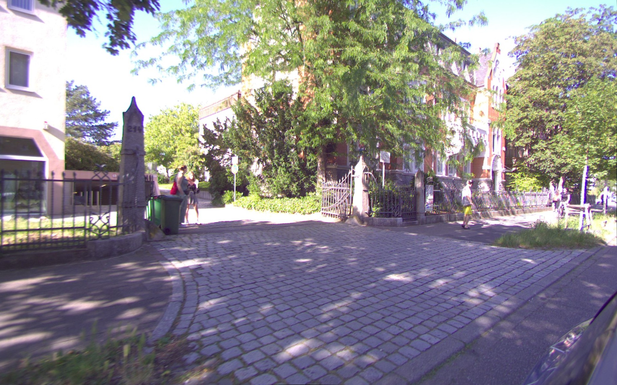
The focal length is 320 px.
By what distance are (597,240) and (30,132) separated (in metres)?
20.5

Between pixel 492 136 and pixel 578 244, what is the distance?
23.1 meters

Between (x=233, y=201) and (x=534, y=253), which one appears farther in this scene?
(x=233, y=201)

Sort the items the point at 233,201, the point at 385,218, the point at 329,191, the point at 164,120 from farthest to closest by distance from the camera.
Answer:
the point at 164,120
the point at 233,201
the point at 329,191
the point at 385,218

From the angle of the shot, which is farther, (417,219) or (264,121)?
(264,121)

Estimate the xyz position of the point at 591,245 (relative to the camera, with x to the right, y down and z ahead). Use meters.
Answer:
(7.99, 1.53, 8.89)

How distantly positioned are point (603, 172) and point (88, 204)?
847 inches

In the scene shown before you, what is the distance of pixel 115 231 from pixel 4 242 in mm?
1712

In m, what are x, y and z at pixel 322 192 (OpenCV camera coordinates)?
(0.79, 0.13, 13.95)

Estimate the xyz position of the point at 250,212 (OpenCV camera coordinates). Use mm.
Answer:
(-2421, 1036, 14447)

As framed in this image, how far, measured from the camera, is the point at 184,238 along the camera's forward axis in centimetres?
714

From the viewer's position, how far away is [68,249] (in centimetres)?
511

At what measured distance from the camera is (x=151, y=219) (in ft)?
26.9

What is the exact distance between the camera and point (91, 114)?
3953cm

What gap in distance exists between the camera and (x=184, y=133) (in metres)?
50.7

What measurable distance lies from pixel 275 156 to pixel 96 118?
36095mm

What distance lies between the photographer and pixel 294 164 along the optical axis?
15379mm

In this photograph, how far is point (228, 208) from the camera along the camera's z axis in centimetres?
1800

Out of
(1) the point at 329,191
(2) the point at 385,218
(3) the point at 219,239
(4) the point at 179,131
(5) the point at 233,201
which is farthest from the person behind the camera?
(4) the point at 179,131

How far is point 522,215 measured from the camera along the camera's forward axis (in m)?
17.4

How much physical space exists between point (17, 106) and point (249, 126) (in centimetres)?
931

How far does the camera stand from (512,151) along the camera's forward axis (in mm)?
35915

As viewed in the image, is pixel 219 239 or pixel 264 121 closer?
pixel 219 239
